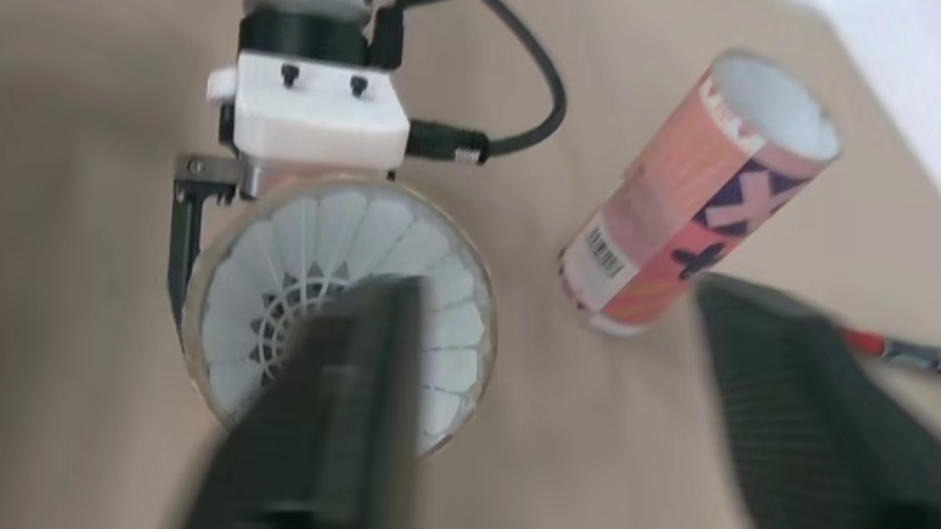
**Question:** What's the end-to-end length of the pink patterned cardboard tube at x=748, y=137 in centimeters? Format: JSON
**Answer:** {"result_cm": 15.2}

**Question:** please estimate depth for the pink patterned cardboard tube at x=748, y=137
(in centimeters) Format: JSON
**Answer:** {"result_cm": 27.4}

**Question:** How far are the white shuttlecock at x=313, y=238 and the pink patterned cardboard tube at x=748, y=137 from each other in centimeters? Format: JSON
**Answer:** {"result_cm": 18.9}

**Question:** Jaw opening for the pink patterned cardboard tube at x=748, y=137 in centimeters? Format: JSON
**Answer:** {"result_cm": 6.0}

